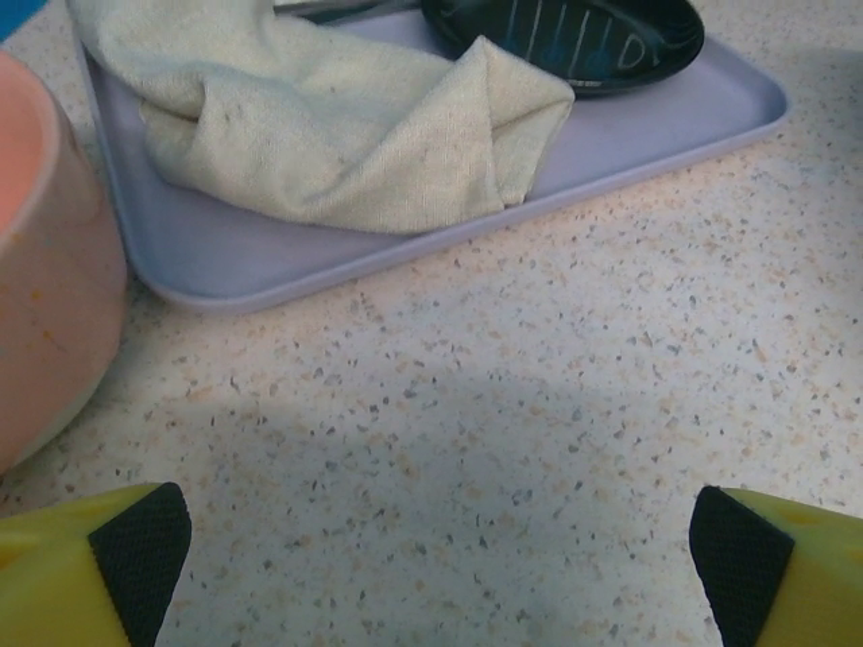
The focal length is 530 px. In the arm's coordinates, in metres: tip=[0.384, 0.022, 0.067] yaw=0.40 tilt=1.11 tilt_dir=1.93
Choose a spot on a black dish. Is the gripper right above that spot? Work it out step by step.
Black dish: pixel (580, 33)
Where the gripper would land: (421, 577)
Offset right in the image ≈ 0.076 m
Offset up in the image ≈ 0.265 m
Image right, in the arm's axes = (cos(yaw), sin(yaw)) = (cos(0.40), sin(0.40)) = (0.921, 0.389)
Image up, in the arm's axes = (-sin(yaw), cos(yaw)) = (-0.389, 0.921)
Move = offset right × image right + offset up × image up = 0.076 × (0.921, 0.389) + 0.265 × (-0.389, 0.921) = (-0.033, 0.274) m
New position = tip + move = (0.384, 0.022) + (-0.033, 0.274) = (0.351, 0.296) m
Distance to move = √((-0.033)² + 0.274²) = 0.276 m
Lined up (within 0.02 m)? 0.276 ≥ 0.02, so no
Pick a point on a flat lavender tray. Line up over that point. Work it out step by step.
Flat lavender tray: pixel (270, 258)
Where the gripper would land: (421, 577)
Offset right in the image ≈ -0.057 m
Offset up in the image ≈ 0.100 m
Image right, in the arm's axes = (cos(yaw), sin(yaw)) = (cos(0.40), sin(0.40)) = (0.921, 0.389)
Image up, in the arm's axes = (-sin(yaw), cos(yaw)) = (-0.389, 0.921)
Move = offset right × image right + offset up × image up = -0.057 × (0.921, 0.389) + 0.100 × (-0.389, 0.921) = (-0.091, 0.070) m
New position = tip + move = (0.384, 0.022) + (-0.091, 0.070) = (0.293, 0.092) m
Distance to move = √((-0.091)² + 0.070²) = 0.115 m
Already lined up (within 0.02 m)? 0.115 ≥ 0.02, so no
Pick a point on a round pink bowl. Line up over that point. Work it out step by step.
Round pink bowl: pixel (41, 270)
Where the gripper would land: (421, 577)
Offset right in the image ≈ -0.085 m
Offset up in the image ≈ 0.045 m
Image right, in the arm's axes = (cos(yaw), sin(yaw)) = (cos(0.40), sin(0.40)) = (0.921, 0.389)
Image up, in the arm's axes = (-sin(yaw), cos(yaw)) = (-0.389, 0.921)
Move = offset right × image right + offset up × image up = -0.085 × (0.921, 0.389) + 0.045 × (-0.389, 0.921) = (-0.096, 0.008) m
New position = tip + move = (0.384, 0.022) + (-0.096, 0.008) = (0.288, 0.030) m
Distance to move = √((-0.096)² + 0.008²) = 0.096 m
Already lined up (within 0.02 m)? 0.096 ≥ 0.02, so no
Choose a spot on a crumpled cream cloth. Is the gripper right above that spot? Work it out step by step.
Crumpled cream cloth: pixel (336, 123)
Where the gripper would land: (421, 577)
Offset right in the image ≈ -0.039 m
Offset up in the image ≈ 0.151 m
Image right, in the arm's axes = (cos(yaw), sin(yaw)) = (cos(0.40), sin(0.40)) = (0.921, 0.389)
Image up, in the arm's axes = (-sin(yaw), cos(yaw)) = (-0.389, 0.921)
Move = offset right × image right + offset up × image up = -0.039 × (0.921, 0.389) + 0.151 × (-0.389, 0.921) = (-0.095, 0.124) m
New position = tip + move = (0.384, 0.022) + (-0.095, 0.124) = (0.289, 0.146) m
Distance to move = √((-0.095)² + 0.124²) = 0.156 m
Lined up (within 0.02 m)? 0.156 ≥ 0.02, so no
